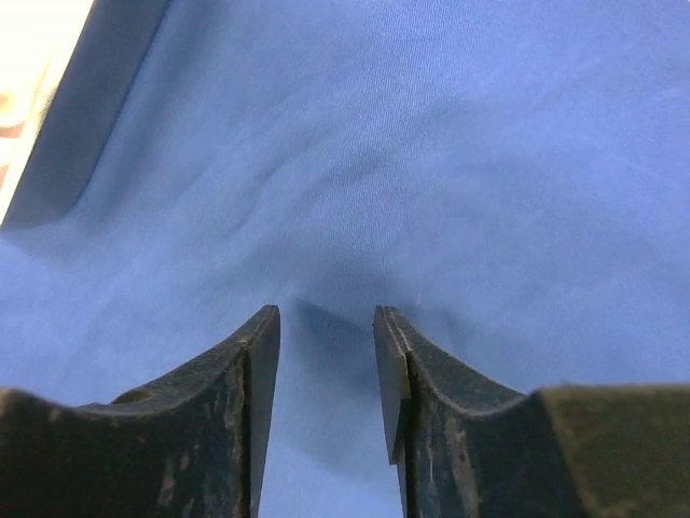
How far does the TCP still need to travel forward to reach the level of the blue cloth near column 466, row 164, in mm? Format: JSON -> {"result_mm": 37}
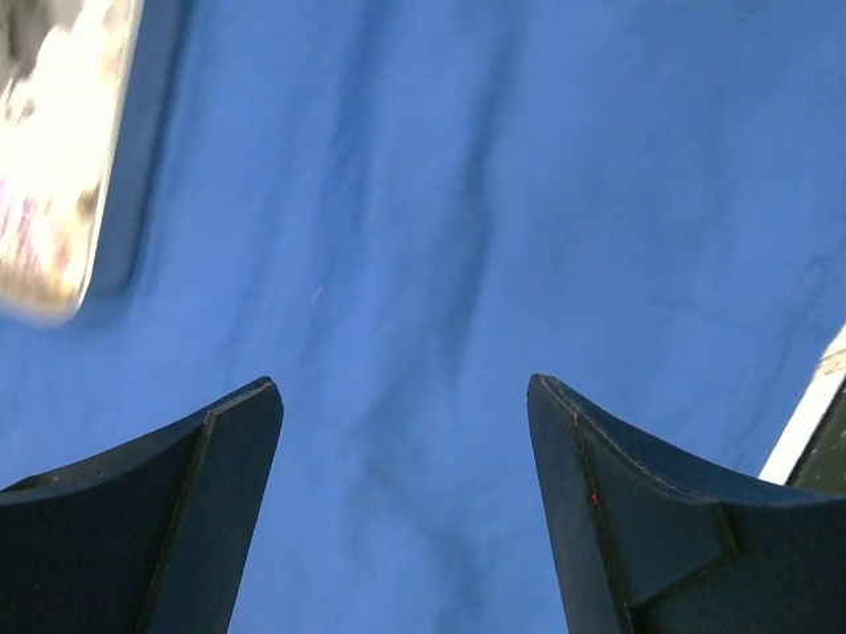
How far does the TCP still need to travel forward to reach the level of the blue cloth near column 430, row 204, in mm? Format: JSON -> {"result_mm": 158}
